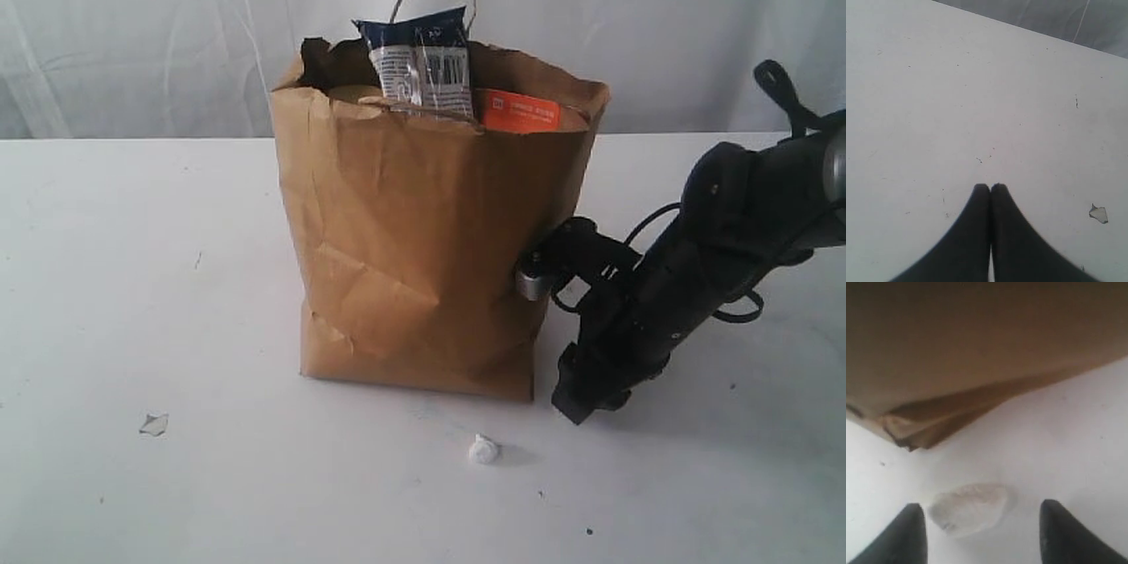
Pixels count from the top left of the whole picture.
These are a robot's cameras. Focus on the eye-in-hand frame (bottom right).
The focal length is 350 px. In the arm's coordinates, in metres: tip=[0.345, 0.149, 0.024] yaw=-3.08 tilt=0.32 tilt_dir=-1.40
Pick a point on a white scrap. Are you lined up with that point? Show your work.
White scrap: at (966, 509)
Going straight down, the gripper lands at: (974, 515)
Gap right in the picture ≈ -0.003 m
Gap up in the picture ≈ 0.002 m
Picture right, in the arm's axes = (cos(yaw), sin(yaw)) = (cos(-3.08), sin(-3.08)) = (-0.998, -0.062)
Picture up, in the arm's axes = (-sin(yaw), cos(yaw)) = (0.062, -0.998)
Move = gap right × picture right + gap up × picture up = -0.003 × (-0.998, -0.062) + 0.002 × (0.062, -0.998) = (0.003, -0.002) m
Target = tip + move = (0.345, 0.149) + (0.003, -0.002) = (0.348, 0.147) m
Distance to move = √(0.003² + (-0.002)²) = 0.004 m
Lined up (within 0.02 m)? 0.004 < 0.02, so yes
